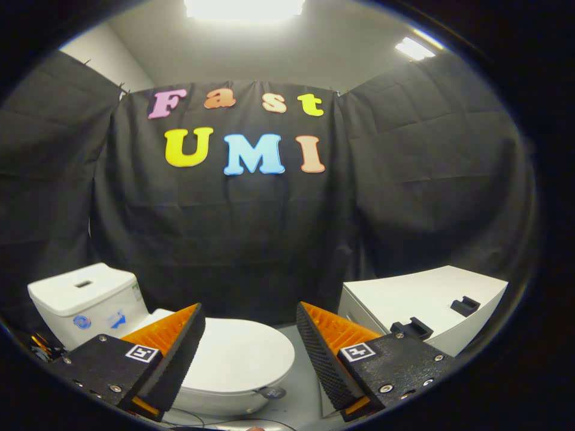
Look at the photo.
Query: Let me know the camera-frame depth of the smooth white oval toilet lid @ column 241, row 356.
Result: 31.8 cm
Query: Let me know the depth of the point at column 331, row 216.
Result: 121.5 cm
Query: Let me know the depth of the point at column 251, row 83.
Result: 122.3 cm
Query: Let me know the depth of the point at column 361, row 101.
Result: 116.9 cm
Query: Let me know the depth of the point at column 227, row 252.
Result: 101.8 cm
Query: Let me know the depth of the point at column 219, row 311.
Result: 97.0 cm
